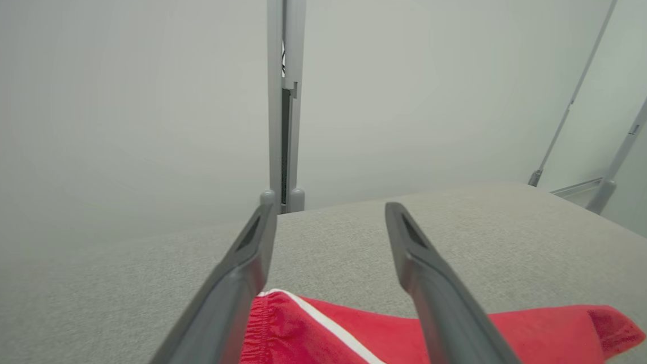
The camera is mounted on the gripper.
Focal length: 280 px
How far is the spot at 615,324 from where the picture was taken (cm)? -> The depth is 19.0 cm.
How far is the spot at 68,306 from where the picture was taken (cm)? -> The depth is 24.1 cm.
How far is the spot at 611,251 from where the picture was taken (cm)? -> The depth is 36.2 cm.
How far is the spot at 615,28 from where the picture was taken (cm)? -> The depth is 86.5 cm.
How far is the spot at 492,137 from where the picture was taken (cm)? -> The depth is 91.0 cm.
How far is the spot at 483,176 from where the picture was taken (cm)? -> The depth is 99.1 cm.
I'd like the distance from the camera to the spot at 257,312. (in cm) -> Close to 18.5 cm.
If you measured straight from the spot at 68,306 to the spot at 492,137 with a ruler, what would you get (cm)? -> Looks like 107.6 cm.
